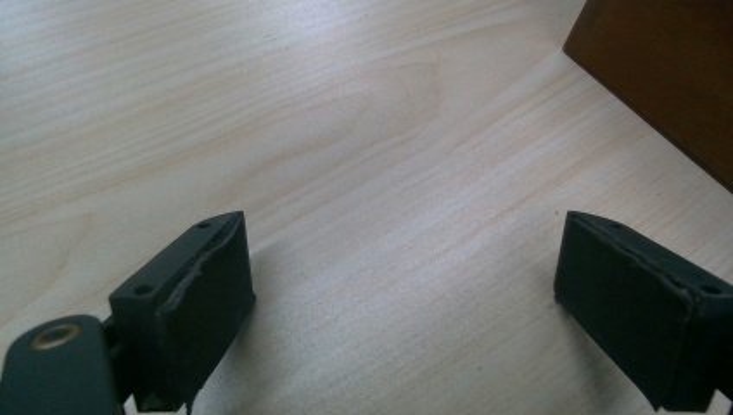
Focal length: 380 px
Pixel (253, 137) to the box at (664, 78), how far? 14 centimetres
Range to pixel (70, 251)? 11 centimetres
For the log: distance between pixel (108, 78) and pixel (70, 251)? 7 centimetres
